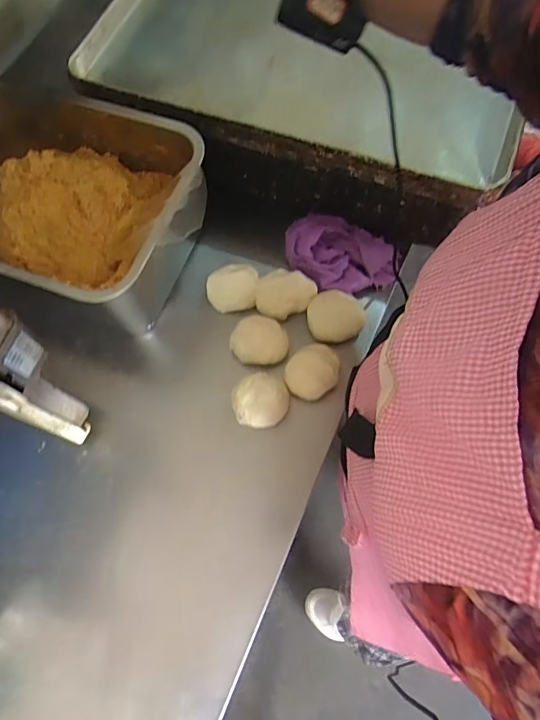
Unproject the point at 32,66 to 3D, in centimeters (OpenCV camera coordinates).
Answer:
(-47.3, -58.4, 94.6)

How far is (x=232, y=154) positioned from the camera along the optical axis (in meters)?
0.674

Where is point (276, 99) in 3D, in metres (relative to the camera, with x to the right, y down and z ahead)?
(0.010, -0.375, 0.684)

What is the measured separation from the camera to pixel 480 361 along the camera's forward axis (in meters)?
0.274

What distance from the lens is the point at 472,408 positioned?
263 millimetres

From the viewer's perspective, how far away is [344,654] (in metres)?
1.204

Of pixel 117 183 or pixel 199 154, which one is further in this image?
pixel 117 183

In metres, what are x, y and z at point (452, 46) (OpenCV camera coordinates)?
(0.154, -0.265, 0.401)

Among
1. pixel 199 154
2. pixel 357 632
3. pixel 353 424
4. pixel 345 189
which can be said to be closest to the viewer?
pixel 353 424

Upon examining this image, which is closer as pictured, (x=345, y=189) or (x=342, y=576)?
(x=345, y=189)

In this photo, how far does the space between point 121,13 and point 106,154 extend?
244 millimetres

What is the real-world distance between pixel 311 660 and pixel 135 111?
1261 millimetres

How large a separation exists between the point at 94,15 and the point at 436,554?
1.176 m

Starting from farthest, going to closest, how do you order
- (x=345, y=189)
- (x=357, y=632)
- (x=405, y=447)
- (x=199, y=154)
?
1. (x=357, y=632)
2. (x=345, y=189)
3. (x=199, y=154)
4. (x=405, y=447)

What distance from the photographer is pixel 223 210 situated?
0.724m

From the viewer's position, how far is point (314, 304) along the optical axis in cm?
63.4

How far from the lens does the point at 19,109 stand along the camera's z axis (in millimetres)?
635

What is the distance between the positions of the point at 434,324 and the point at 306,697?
47.92 inches

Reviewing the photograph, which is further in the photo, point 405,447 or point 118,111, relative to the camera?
point 118,111

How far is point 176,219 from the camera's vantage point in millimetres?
509

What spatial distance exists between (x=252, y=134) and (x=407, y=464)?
1.578 feet

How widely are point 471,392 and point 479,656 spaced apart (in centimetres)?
13.4

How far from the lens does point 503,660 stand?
22.0 centimetres
